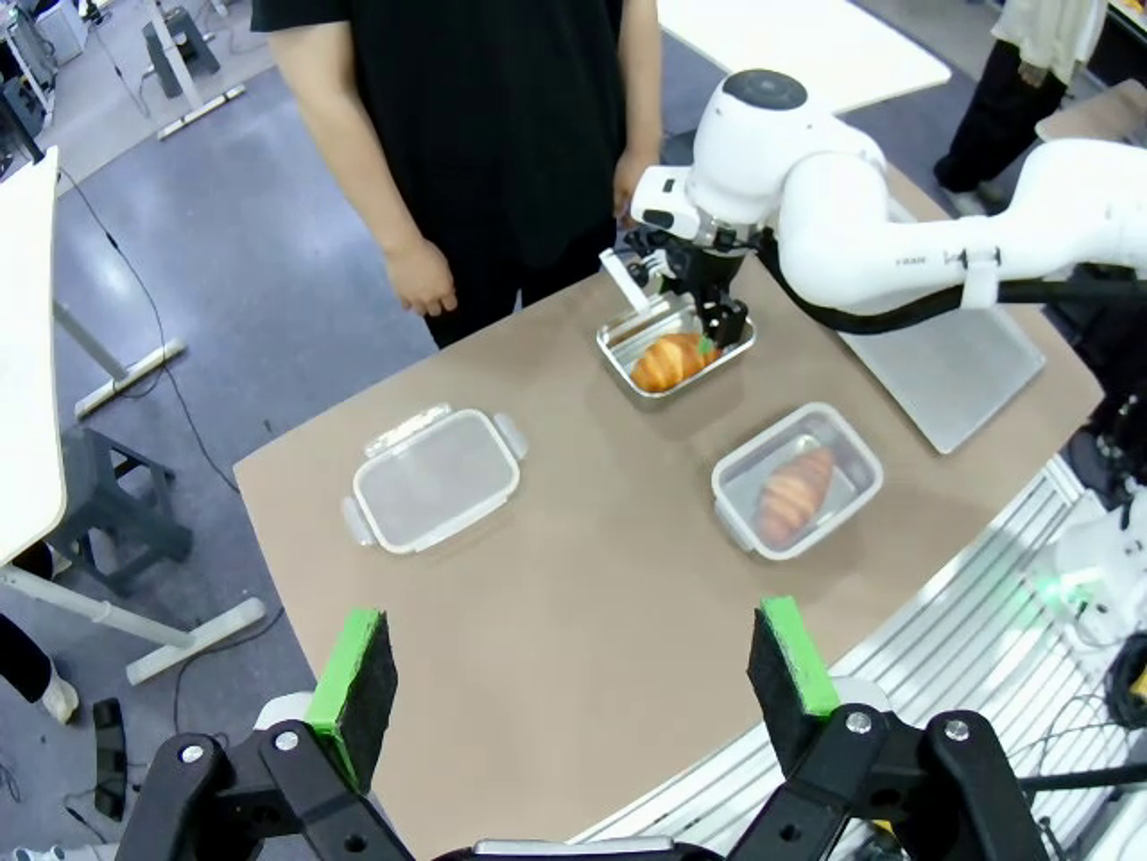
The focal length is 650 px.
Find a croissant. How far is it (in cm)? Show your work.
Pixel: (667, 359)
Edges: (660, 338), (686, 381)
Apparent span = √((686 − 660)² + (381 − 338)²) = 50 px
True span ≈ 6.2 cm
Distance from the camera = focal length × true span ÷ apparent span = 650 × 6.2 ÷ 50 = 80.6 cm
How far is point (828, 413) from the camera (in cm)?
73.6
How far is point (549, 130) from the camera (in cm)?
71.3
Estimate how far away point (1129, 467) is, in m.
1.680
